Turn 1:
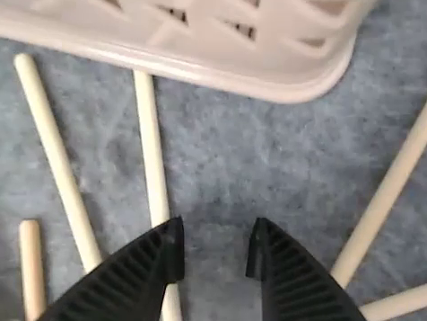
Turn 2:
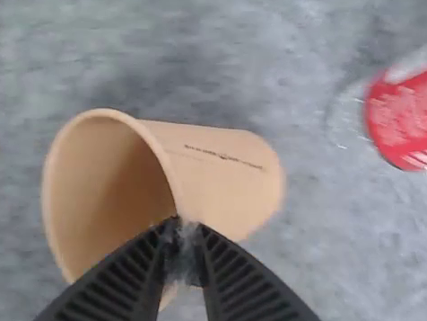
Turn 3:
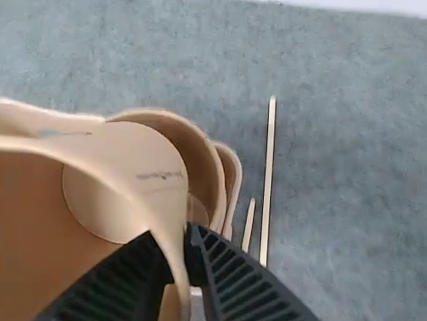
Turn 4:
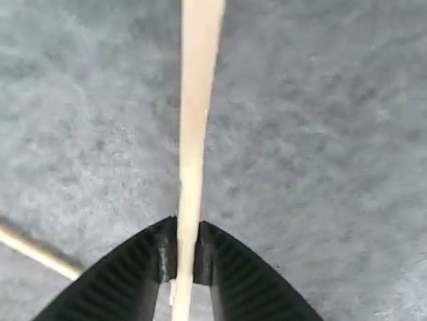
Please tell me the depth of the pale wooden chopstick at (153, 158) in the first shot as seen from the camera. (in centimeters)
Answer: 12.8 centimetres.
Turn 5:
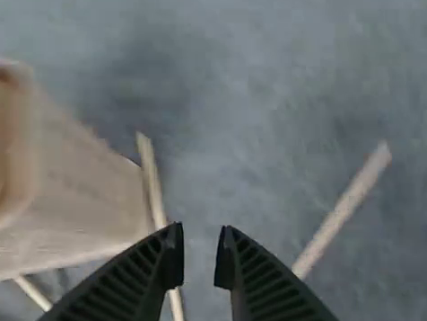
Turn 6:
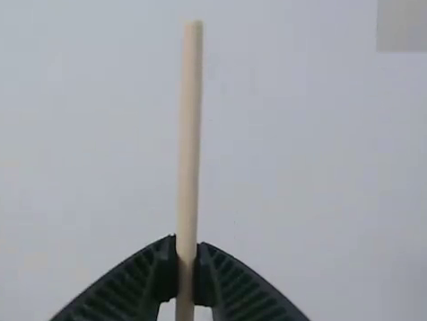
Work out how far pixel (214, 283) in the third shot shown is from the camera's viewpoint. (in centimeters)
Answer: 10.3 centimetres.
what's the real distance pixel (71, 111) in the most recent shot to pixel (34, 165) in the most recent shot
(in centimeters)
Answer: 9.9 centimetres.
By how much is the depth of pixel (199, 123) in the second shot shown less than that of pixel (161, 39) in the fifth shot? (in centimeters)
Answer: 11.9 centimetres.
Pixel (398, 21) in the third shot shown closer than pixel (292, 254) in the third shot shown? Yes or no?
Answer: No.
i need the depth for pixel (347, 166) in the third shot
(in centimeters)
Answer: 36.4 centimetres.
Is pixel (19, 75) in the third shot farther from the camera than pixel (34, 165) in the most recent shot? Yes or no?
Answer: No.
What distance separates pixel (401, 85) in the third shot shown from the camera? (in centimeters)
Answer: 38.9 centimetres.
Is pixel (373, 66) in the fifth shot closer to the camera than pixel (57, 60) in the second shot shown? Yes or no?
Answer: No.
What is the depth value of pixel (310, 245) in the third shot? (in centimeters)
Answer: 33.9 centimetres.
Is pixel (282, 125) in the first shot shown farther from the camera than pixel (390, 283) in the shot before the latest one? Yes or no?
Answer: No.
